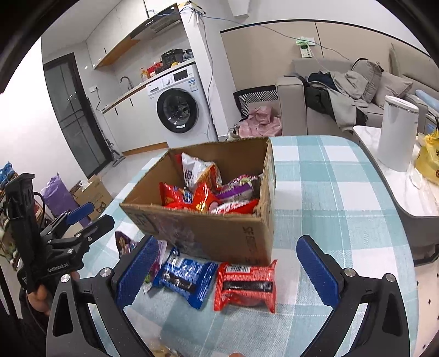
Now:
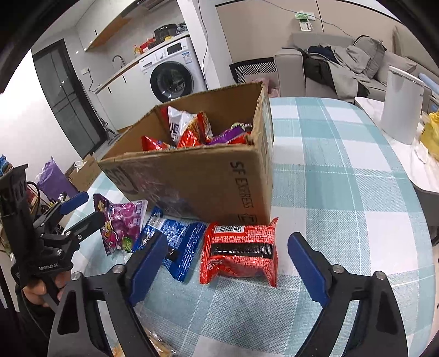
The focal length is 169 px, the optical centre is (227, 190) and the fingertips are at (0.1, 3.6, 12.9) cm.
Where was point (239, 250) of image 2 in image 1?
[246, 286]
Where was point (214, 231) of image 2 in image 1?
[226, 270]
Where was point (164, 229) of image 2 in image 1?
[183, 267]
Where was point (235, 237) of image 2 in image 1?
[243, 276]
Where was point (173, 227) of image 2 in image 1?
[191, 265]
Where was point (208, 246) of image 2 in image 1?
[220, 281]
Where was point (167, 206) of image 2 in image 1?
[184, 247]
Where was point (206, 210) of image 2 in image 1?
[218, 252]
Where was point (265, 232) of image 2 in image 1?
[267, 272]
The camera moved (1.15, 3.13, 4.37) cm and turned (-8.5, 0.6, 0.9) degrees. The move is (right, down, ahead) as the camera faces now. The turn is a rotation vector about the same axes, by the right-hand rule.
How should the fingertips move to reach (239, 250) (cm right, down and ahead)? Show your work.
Same point in image 1: (246, 286)
Lens distortion: too large to triangulate
Depth ≈ 15.0 cm
Right of the camera ≈ 1.1 cm
Down from the camera ≈ 5.6 cm
From the fingertips = (right, down, depth) - fingertips = (1.1, 5.6, 15.0) - (0.1, 3.6, 12.9) = (1.0, 2.0, 2.1) cm
Would the fingertips close on that exact spot? no
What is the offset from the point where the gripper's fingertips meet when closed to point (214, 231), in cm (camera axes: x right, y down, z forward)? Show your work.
Same point in image 1: (226, 270)
Lens distortion: small
With the camera's turn undone = (226, 270) rotated by (8.5, -0.6, -0.9) degrees = (225, 241)
Shift in x = 225 - 214 = 11 px
Pixels from centre = 225 - 227 = -2 px
Depth = (focal length * move right - pixels from centre * move ahead) / shift = (169 * 1.15 - (-2) * 4.37) / 11 = (194.35 - (-8.74)) / 11 = 203.09 / 11 = 18.5 cm
Right of the camera = (x - centre x) * depth / focal length = (214 - 227) * 18.5 / 169 = -1.4 cm
Down from the camera = (y - centre y) * depth / focal length = (231 - 190) * 18.5 / 169 = 4.5 cm
From the fingertips = (right, down, depth) - fingertips = (-1.4, 4.5, 18.5) - (0.1, 3.6, 12.9) = (-1.5, 0.9, 5.6) cm
Would the fingertips close on that exact spot? no
